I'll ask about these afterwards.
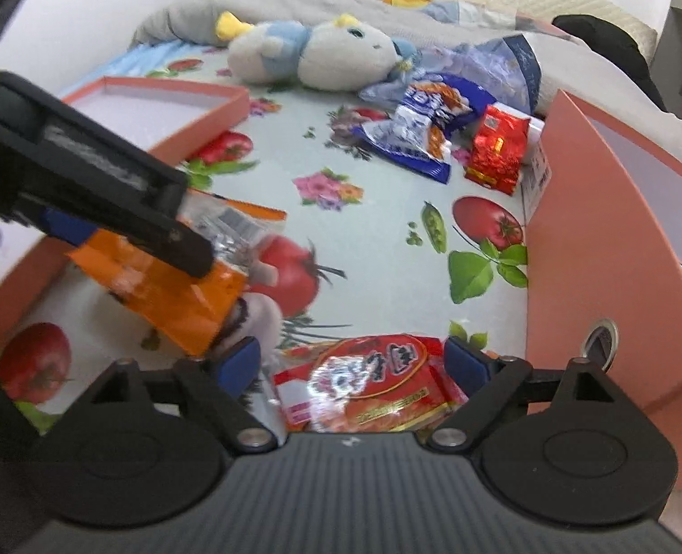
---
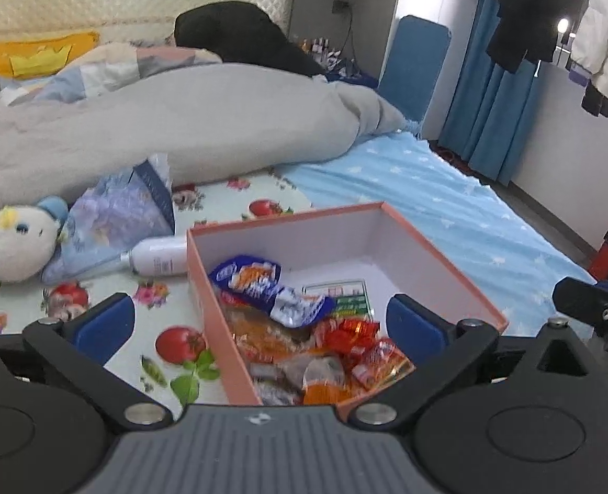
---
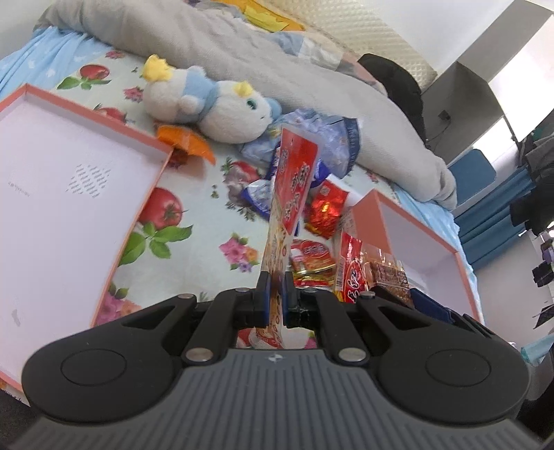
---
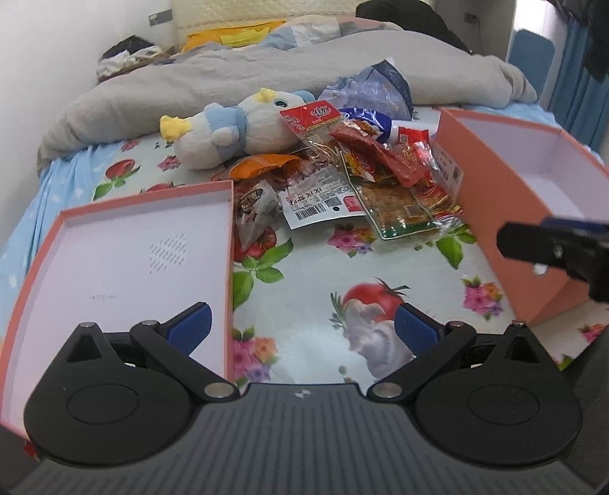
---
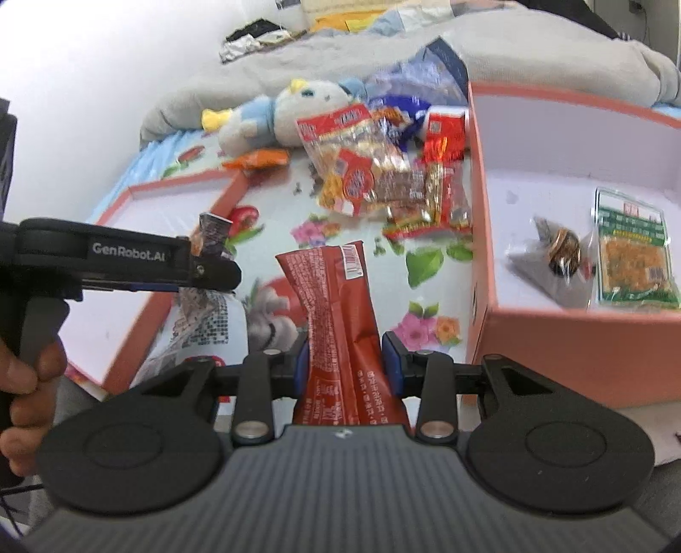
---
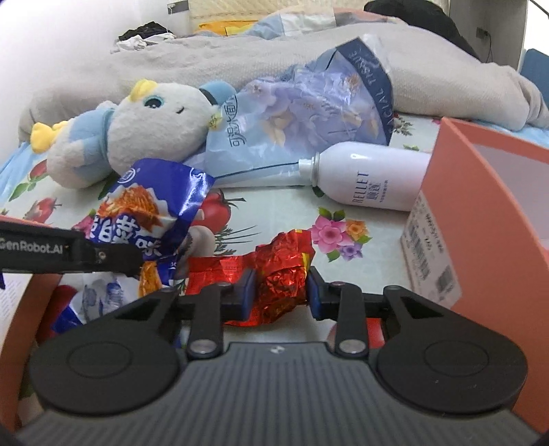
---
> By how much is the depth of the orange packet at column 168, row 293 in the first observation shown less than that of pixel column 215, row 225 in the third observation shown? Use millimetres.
197
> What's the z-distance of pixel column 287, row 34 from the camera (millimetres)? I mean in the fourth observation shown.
831
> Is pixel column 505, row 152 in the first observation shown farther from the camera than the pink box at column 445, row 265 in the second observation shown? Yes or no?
no
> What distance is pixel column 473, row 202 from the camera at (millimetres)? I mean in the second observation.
958
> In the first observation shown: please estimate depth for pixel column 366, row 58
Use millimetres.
338
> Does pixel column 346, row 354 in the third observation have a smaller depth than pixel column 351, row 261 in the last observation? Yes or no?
yes
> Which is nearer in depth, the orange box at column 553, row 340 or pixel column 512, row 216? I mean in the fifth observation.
orange box at column 553, row 340
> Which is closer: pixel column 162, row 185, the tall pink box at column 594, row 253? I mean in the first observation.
pixel column 162, row 185
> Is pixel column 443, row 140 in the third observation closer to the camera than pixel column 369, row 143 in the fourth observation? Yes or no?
no
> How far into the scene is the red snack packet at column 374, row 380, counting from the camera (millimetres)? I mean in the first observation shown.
149
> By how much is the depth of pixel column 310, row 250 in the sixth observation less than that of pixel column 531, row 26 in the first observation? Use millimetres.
481
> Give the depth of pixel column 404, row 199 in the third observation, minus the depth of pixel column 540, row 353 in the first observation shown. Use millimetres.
611
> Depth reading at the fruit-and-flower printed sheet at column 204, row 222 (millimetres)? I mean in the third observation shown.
336
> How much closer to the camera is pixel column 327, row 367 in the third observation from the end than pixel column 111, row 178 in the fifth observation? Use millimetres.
779
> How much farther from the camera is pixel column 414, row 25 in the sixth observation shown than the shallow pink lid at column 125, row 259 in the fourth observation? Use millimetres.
361
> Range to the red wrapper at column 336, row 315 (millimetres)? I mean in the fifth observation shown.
139
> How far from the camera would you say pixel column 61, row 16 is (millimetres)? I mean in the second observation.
1364
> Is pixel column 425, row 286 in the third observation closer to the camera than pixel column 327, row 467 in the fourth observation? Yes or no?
no
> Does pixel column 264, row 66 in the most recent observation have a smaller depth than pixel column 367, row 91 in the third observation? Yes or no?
yes
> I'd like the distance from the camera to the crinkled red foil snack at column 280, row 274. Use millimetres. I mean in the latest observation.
126
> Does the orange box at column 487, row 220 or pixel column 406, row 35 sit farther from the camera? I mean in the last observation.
pixel column 406, row 35
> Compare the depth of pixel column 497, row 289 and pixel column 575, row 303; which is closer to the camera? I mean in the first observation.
pixel column 575, row 303
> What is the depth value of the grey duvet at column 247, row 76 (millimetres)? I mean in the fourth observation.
580
